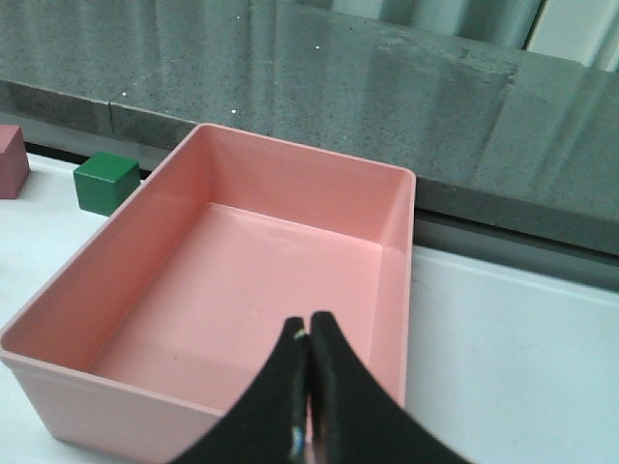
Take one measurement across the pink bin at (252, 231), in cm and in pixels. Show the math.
Physical span ≈ 24.8 cm
Edge pixels: (44, 287), (408, 304)
Span in the image = √((408 − 44)² + (304 − 287)²) = 364 px
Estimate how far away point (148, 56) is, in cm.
65.2
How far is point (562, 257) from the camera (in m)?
0.541
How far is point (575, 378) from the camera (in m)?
0.443
